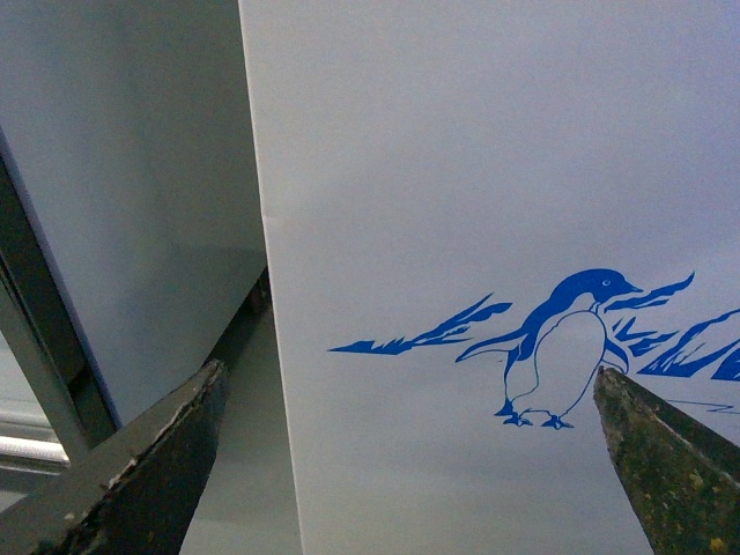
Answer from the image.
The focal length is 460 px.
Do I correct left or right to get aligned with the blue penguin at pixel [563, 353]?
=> Confirmed: right.
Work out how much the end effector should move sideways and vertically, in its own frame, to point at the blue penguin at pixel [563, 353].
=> It's 4.4 inches right and 4.4 inches down.
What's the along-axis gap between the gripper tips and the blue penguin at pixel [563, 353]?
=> Something like 5.9 inches.
